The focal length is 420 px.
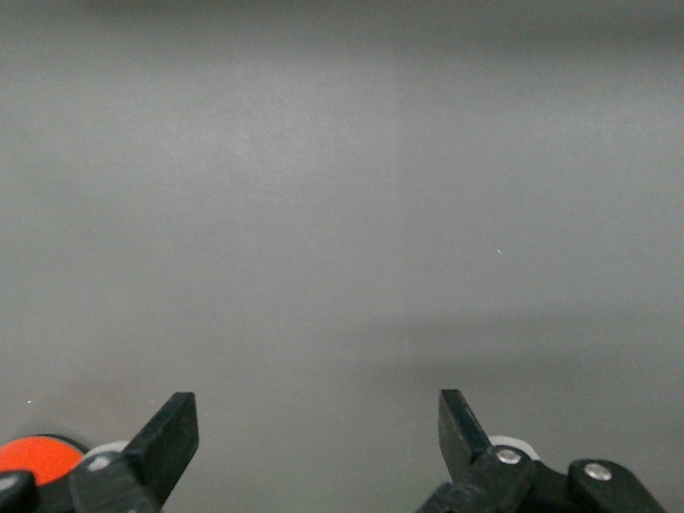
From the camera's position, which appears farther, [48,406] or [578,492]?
[48,406]

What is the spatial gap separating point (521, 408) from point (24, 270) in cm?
74.4

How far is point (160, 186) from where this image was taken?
570mm

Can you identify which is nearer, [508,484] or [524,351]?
[508,484]

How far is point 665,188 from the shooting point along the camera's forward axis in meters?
0.56

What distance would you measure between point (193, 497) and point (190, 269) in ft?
1.15

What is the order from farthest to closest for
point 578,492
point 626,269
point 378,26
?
1. point 626,269
2. point 378,26
3. point 578,492

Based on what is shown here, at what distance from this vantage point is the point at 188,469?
24.34 inches

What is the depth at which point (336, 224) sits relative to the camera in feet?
1.88

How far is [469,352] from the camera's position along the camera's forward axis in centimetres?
59.4

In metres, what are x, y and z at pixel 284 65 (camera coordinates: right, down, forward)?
(-0.081, -0.260, 0.549)

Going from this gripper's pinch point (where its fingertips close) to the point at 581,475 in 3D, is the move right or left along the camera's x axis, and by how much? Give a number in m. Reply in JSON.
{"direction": "right", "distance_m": 0.066}

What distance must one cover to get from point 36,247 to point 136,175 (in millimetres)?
178

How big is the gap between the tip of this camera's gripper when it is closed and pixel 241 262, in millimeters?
443

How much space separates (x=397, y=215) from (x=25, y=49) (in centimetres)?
54.5

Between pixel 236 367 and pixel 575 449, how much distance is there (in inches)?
20.29

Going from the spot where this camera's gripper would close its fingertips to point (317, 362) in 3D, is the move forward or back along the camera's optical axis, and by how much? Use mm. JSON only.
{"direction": "forward", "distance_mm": 433}

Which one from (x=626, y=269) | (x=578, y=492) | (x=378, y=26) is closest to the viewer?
(x=578, y=492)

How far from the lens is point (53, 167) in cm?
56.8

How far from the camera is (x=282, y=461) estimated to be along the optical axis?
61.6cm

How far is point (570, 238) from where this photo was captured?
1.884 feet

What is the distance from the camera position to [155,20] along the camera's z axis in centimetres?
54.4

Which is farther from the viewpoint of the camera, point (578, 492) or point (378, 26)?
point (378, 26)

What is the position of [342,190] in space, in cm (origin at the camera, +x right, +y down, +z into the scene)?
(-0.4, -9.6, 56.9)

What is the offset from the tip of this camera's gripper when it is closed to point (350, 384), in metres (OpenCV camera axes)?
(0.017, 0.116, 0.437)

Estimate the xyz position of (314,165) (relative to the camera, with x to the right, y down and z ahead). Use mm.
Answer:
(-42, -131, 565)

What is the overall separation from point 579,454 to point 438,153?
0.49 meters
